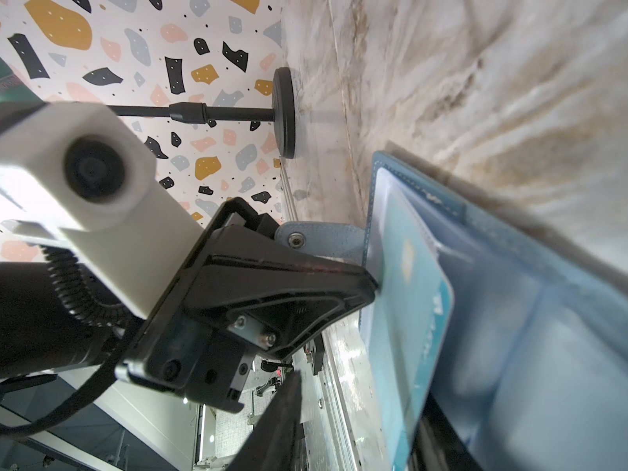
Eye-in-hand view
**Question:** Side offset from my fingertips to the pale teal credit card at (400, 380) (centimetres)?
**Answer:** 1.5 centimetres to the right

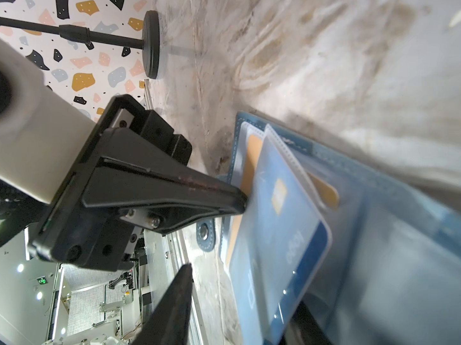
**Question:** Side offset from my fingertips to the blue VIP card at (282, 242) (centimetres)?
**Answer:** 1.7 centimetres to the right

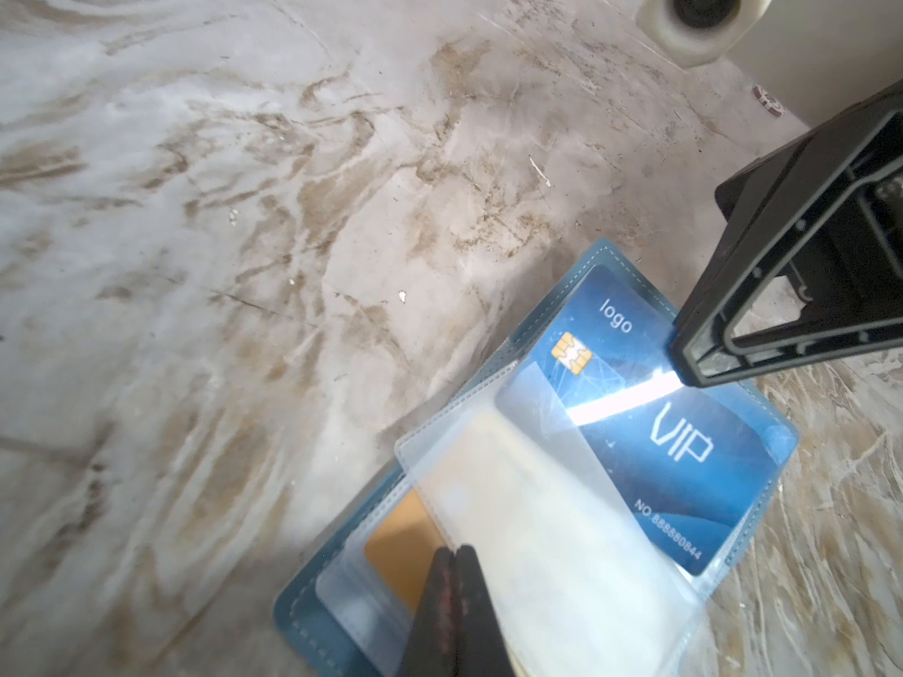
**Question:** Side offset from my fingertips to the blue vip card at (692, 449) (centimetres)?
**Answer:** 7.9 centimetres to the right

